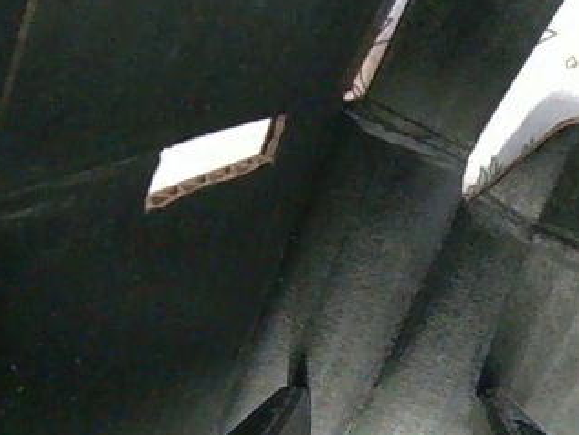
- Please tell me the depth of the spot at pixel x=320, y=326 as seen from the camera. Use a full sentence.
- The camera is separated from the spot at pixel x=320, y=326 by 14.7 centimetres.
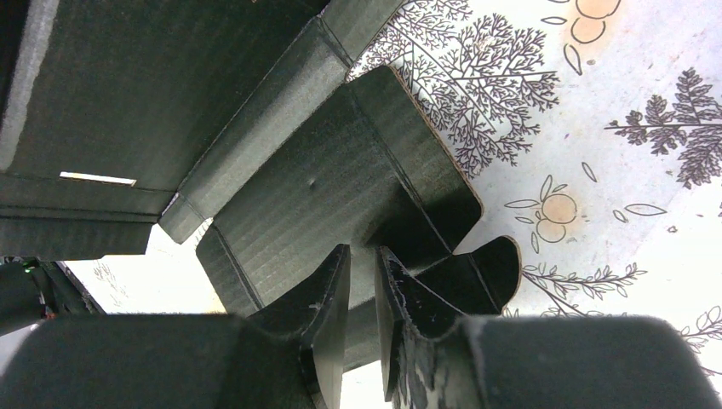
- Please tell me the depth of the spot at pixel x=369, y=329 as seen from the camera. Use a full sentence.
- The camera is separated from the spot at pixel x=369, y=329 by 16.4 centimetres.
